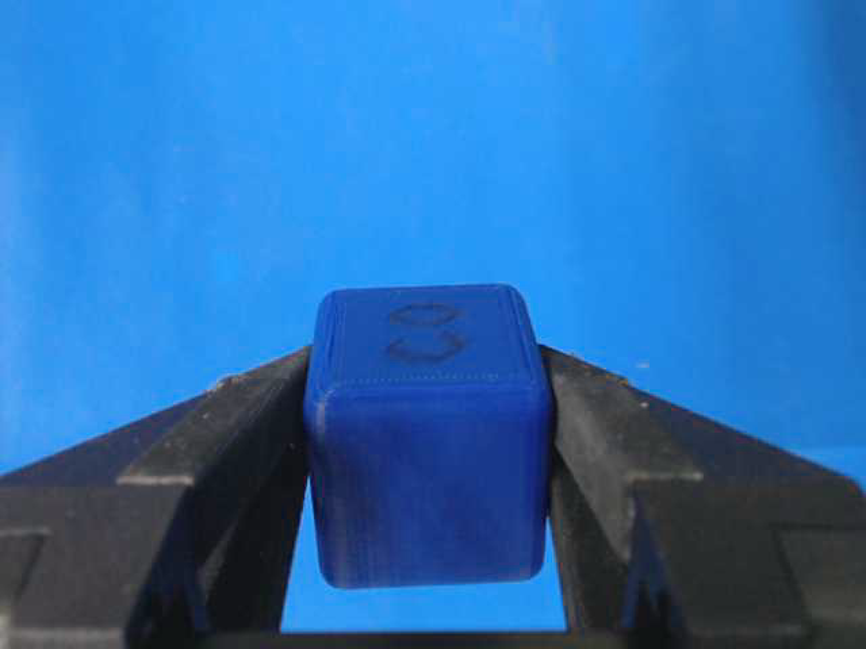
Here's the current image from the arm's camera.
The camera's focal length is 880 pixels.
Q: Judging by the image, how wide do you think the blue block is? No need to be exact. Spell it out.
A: Three centimetres
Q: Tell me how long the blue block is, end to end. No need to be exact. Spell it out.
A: Five centimetres
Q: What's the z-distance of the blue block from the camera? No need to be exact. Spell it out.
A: Twelve centimetres
